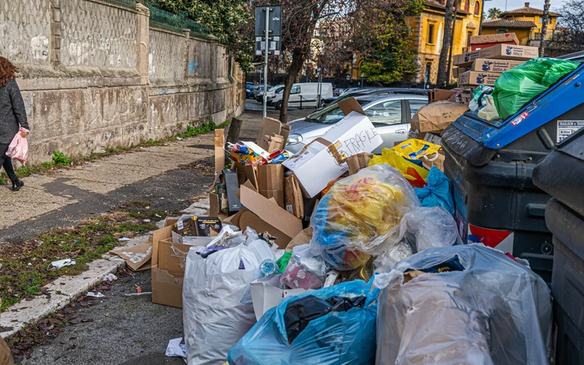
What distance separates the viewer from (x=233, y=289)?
3.57 m

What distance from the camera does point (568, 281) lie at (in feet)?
6.10

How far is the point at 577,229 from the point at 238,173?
180 inches

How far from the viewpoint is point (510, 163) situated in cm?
340

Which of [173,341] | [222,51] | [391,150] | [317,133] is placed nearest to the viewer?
[173,341]

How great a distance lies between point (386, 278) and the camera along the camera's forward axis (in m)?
2.34

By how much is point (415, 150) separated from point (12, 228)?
398 cm

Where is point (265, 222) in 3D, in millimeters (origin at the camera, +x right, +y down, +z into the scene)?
(-217, 326, 4921)

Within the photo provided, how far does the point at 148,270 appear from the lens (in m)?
5.33

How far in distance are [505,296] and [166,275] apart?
3.09m

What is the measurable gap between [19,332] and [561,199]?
134 inches

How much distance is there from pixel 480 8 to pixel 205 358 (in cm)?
5686

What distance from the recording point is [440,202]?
421cm

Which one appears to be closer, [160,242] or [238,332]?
[238,332]

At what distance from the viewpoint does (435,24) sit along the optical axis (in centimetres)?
5008

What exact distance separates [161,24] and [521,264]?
13645mm

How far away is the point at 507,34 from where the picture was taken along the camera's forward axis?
8210 millimetres

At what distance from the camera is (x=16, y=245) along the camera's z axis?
552 cm

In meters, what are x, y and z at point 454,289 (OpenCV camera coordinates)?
(0.51, 0.34, 1.90)

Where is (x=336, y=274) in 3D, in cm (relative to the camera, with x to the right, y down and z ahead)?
(27, 55, 363)

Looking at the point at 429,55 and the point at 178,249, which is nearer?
the point at 178,249

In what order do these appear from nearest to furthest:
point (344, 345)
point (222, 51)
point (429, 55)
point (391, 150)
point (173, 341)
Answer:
1. point (344, 345)
2. point (173, 341)
3. point (391, 150)
4. point (222, 51)
5. point (429, 55)

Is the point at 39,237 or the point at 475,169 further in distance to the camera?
the point at 39,237
